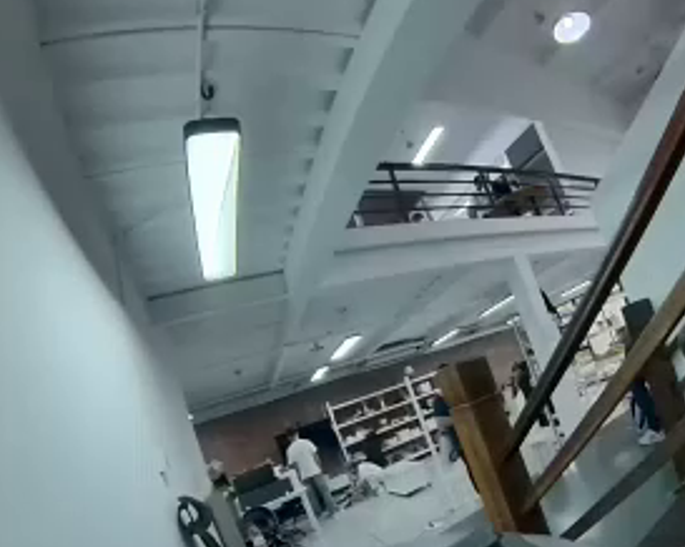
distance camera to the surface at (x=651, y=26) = 163 in
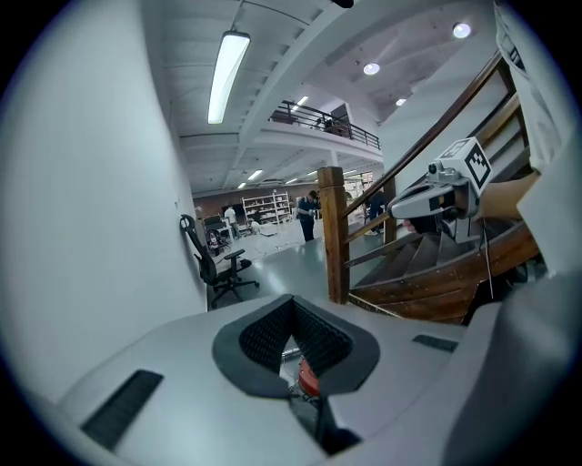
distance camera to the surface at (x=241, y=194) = 217 in
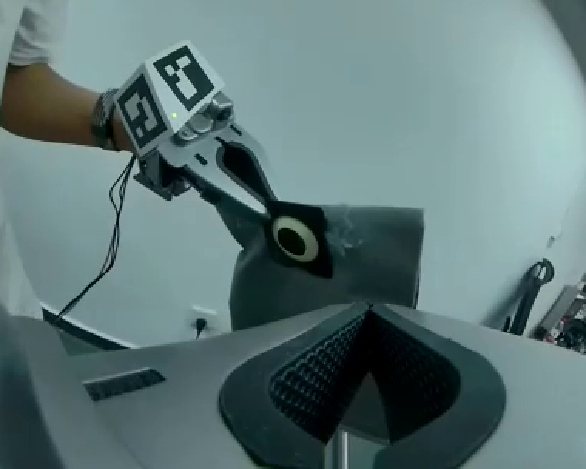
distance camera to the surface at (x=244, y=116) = 22 in
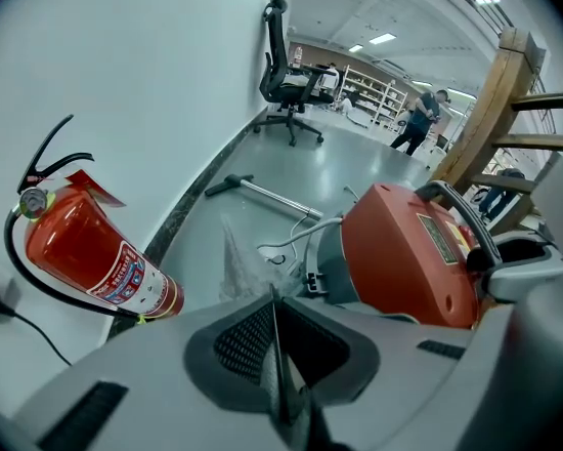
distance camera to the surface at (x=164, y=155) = 15 in
